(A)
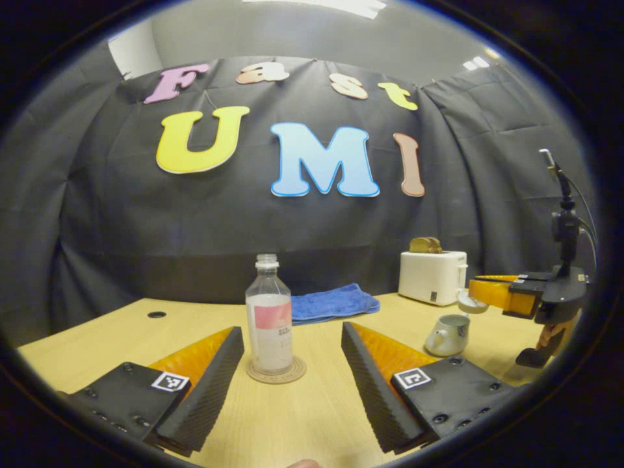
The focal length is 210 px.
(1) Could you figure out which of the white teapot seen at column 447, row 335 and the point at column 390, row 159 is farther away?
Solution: point at column 390, row 159
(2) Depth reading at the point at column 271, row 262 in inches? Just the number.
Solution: 11.1
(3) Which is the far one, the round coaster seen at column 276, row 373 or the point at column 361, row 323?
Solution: point at column 361, row 323
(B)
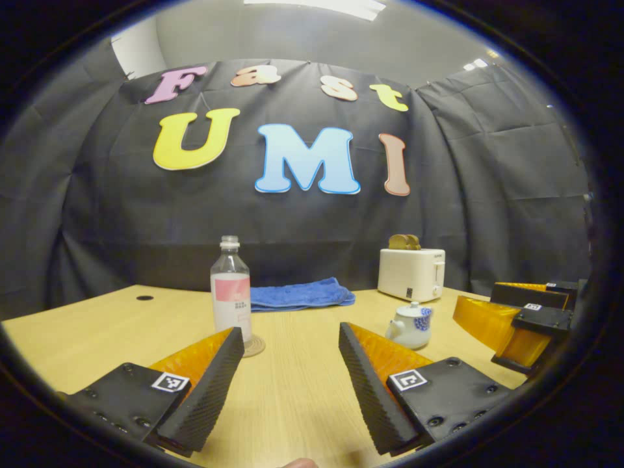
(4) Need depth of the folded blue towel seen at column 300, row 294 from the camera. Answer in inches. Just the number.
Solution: 22.9
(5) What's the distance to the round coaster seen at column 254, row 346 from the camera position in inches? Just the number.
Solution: 12.0
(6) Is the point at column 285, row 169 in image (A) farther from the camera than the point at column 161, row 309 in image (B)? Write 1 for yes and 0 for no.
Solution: 1
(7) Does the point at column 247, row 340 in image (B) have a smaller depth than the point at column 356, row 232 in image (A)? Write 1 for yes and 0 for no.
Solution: 1
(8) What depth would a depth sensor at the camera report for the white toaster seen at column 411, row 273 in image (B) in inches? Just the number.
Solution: 21.5
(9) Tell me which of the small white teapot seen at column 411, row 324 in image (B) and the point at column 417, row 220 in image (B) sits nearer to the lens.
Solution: small white teapot seen at column 411, row 324 in image (B)
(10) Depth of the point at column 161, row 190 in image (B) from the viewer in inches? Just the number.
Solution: 23.4
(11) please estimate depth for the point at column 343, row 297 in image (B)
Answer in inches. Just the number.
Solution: 22.3
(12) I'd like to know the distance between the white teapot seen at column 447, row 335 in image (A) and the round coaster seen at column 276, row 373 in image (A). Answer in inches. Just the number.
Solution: 11.3
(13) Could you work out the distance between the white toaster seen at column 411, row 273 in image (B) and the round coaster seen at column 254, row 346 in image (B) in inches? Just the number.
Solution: 18.3
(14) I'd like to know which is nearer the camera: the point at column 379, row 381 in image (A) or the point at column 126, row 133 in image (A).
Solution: point at column 379, row 381 in image (A)
